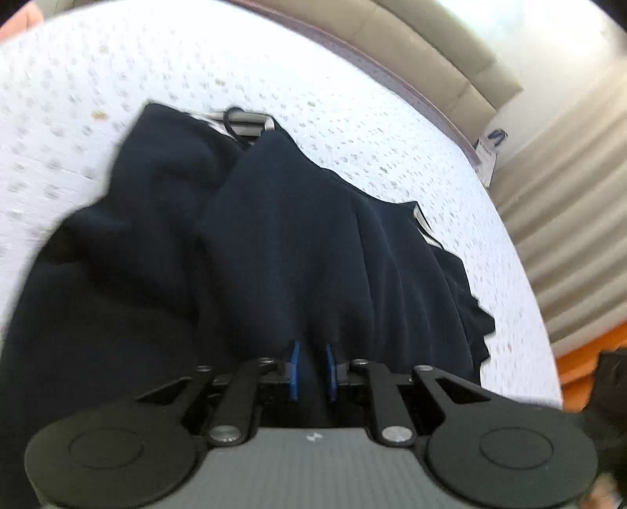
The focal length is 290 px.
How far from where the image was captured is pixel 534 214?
1335 mm

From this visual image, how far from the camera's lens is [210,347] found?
154mm

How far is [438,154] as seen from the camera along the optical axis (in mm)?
824

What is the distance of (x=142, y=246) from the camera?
15.0 cm

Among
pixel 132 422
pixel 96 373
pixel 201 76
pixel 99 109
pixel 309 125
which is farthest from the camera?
pixel 309 125

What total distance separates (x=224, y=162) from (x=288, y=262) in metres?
0.100

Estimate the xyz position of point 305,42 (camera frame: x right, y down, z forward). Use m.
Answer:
(-0.026, -0.820, 0.772)

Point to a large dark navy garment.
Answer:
(274, 235)

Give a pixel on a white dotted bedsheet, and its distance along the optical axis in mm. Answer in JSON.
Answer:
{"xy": [118, 78], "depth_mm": 216}

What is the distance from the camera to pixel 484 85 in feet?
3.726

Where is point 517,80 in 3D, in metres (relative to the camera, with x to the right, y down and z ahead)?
(1.185, -1.149, 1.077)

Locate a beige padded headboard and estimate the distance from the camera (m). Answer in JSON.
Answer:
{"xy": [431, 51], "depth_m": 1.009}

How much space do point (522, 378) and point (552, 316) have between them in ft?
3.548

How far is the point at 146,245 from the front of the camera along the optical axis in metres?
0.152

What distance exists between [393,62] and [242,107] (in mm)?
1178

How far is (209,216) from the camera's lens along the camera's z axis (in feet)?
0.577

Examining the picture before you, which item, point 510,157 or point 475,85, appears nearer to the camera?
point 475,85

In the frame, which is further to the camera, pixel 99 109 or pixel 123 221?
pixel 99 109

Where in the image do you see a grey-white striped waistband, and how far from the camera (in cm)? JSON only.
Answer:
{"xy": [251, 120], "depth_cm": 25.7}

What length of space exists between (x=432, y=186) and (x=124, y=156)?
581 millimetres

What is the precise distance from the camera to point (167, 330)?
0.505ft
